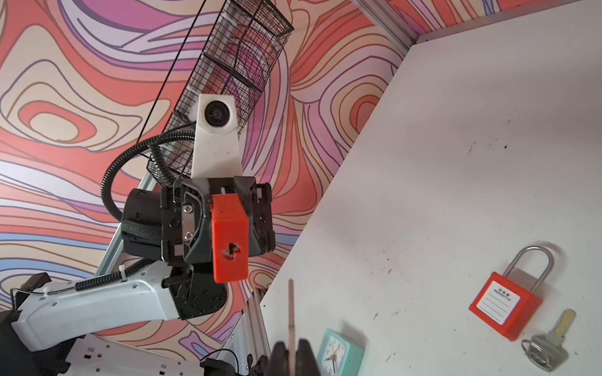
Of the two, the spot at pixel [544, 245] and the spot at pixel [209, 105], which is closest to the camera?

Between the spot at pixel [544, 245] and the spot at pixel [209, 105], the one that comes first in depth is the spot at pixel [209, 105].

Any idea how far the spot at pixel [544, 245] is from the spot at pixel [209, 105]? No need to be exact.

As the crow flies, the spot at pixel [544, 245] to the spot at pixel [209, 105] is 347 mm.

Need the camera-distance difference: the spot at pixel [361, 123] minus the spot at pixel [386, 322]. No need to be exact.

The front-to-back separation from the spot at pixel [386, 322] back to the spot at pixel [361, 123] is 366 mm.

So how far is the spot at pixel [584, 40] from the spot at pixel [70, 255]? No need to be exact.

As the crow flies, the spot at pixel [584, 40] to the spot at pixel [70, 255] is 971 mm.

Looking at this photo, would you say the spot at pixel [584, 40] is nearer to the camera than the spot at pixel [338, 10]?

yep

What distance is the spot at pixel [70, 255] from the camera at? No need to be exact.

The image puts the spot at pixel [70, 255] at a depth of 631 mm.

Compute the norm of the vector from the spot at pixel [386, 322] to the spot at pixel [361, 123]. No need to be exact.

The real-world distance between the spot at pixel [386, 322] and the spot at pixel [361, 123] is approximately 498 mm.

